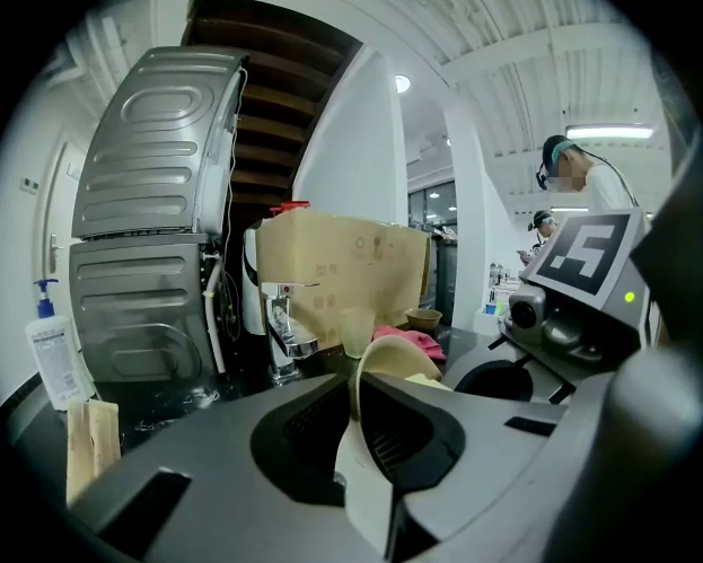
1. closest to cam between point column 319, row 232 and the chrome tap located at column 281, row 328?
It looks like the chrome tap located at column 281, row 328 is nearer.
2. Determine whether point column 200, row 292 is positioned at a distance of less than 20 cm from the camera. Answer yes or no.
no
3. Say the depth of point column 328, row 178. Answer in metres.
About 1.298 m from the camera.
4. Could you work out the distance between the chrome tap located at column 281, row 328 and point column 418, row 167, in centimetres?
That's roughly 489.2 cm.
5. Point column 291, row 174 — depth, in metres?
Roughly 1.583 m from the viewpoint.
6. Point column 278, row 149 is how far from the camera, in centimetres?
I'd say 136.1 cm.
